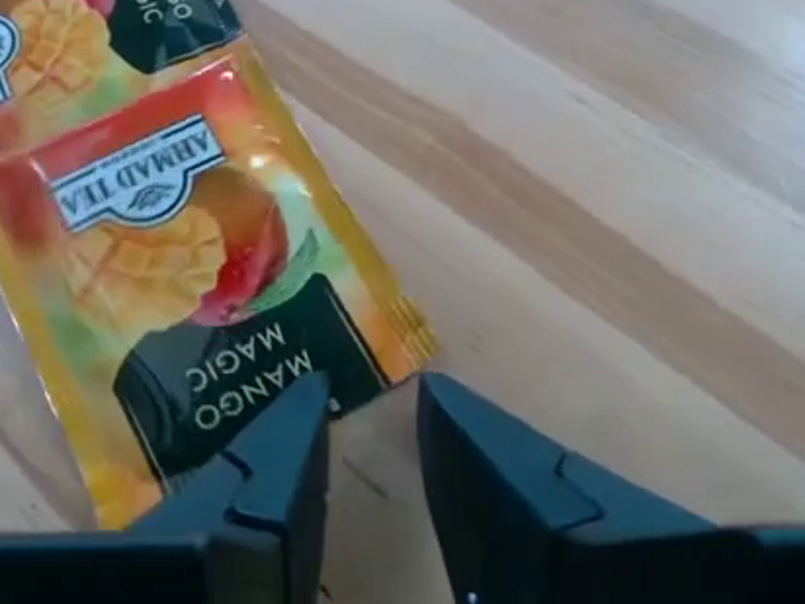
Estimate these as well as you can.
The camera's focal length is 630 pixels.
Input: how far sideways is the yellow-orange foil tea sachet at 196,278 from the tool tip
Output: 3 cm left.
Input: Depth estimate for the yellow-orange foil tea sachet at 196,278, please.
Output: 12 cm.
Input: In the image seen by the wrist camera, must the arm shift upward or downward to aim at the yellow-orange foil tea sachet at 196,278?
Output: Up.
